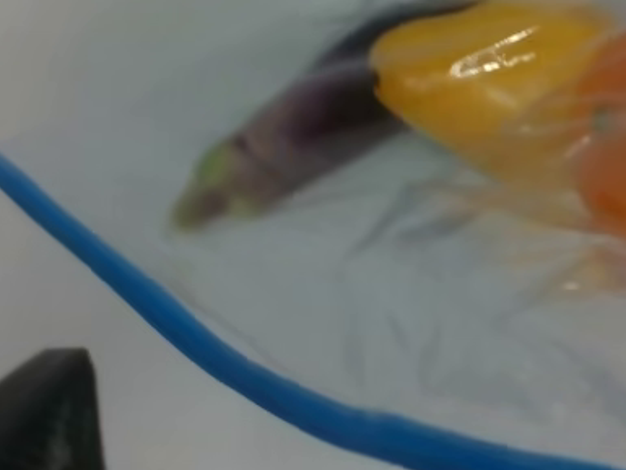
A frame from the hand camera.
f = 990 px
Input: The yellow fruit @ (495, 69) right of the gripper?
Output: Yes
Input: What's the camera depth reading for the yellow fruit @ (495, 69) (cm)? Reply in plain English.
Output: It's 33.5 centimeters away.
